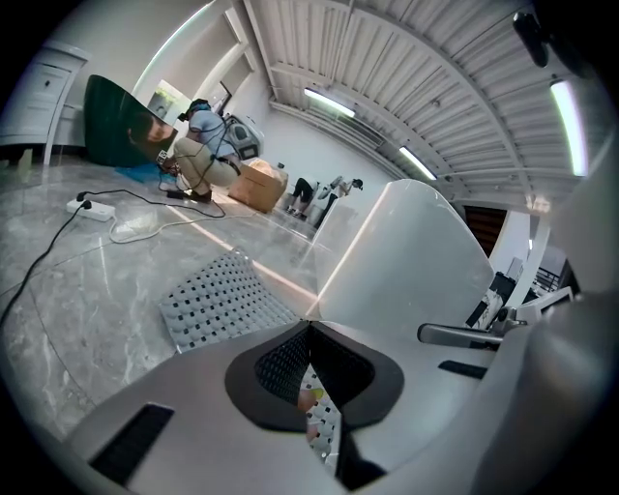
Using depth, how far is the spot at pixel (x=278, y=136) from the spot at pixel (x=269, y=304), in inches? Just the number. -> 181.0
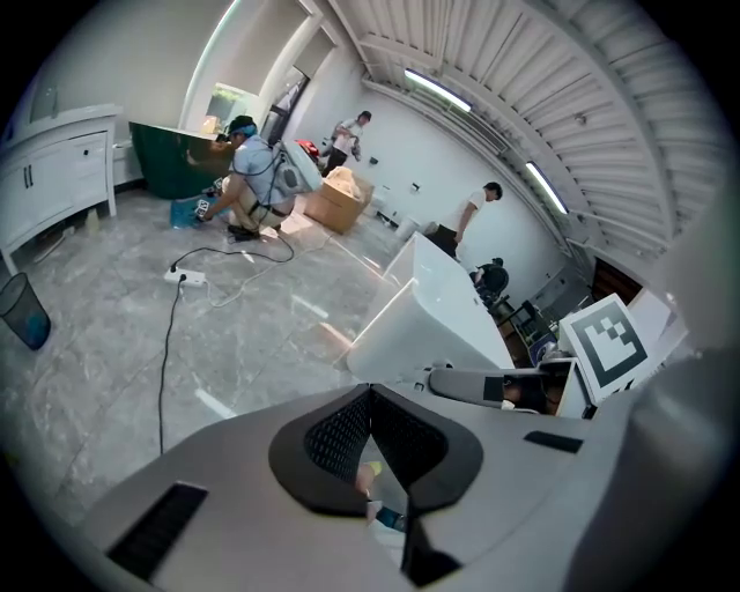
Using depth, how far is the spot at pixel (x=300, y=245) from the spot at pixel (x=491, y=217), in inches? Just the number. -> 161.4
